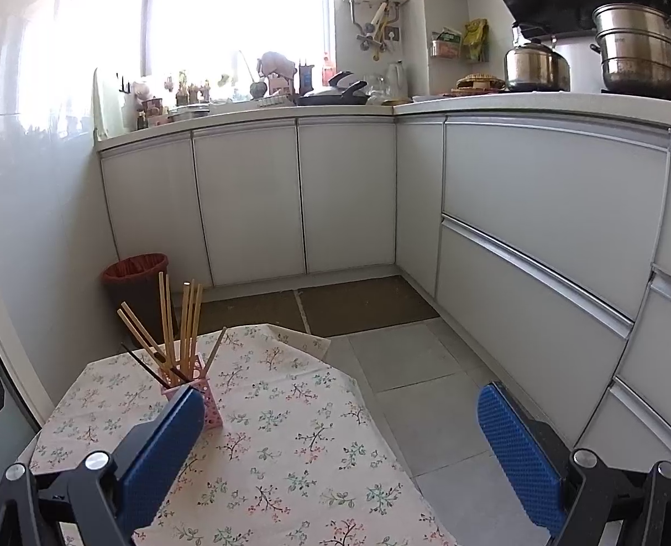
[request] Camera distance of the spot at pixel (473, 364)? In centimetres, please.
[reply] About 98.6 cm.
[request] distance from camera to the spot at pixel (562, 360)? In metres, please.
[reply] About 0.595 m.
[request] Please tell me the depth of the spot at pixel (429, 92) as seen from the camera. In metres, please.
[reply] About 1.484 m.
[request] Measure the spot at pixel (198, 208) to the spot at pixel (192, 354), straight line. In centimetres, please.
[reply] About 90.8 cm.
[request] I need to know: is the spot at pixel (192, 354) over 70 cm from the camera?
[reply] No.
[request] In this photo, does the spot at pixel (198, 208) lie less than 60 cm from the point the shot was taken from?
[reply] No.
